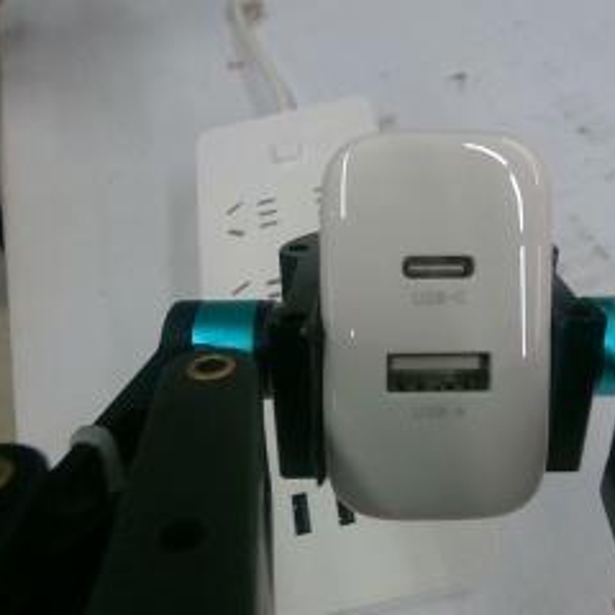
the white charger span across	4cm
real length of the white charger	6cm
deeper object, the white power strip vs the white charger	The white power strip
